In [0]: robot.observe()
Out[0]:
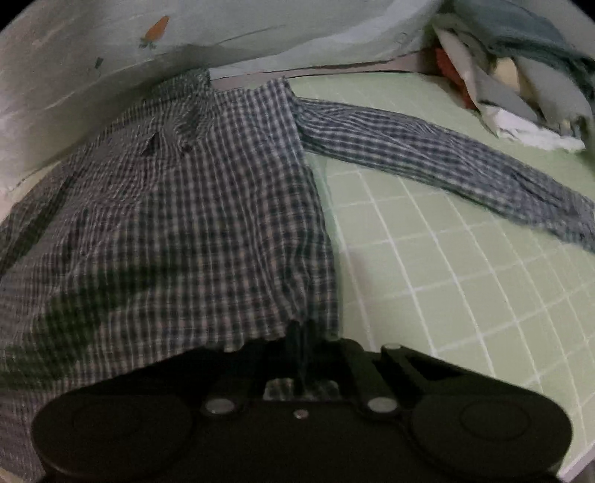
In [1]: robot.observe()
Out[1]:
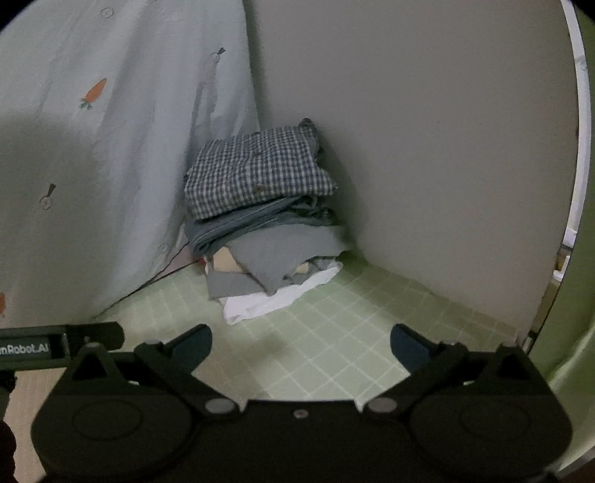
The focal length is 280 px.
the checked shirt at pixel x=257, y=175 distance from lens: 16.4 inches.
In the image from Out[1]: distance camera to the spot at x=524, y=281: 11.4 inches.
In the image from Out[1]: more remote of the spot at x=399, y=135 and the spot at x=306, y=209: The spot at x=306, y=209.
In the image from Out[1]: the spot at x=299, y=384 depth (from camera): 15.1 inches.
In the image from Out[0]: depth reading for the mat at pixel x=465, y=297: 6.7 inches.
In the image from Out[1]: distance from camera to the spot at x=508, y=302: 12.5 inches.
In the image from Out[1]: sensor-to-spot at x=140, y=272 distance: 20.6 inches.
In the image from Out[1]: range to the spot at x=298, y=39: 14.9 inches.
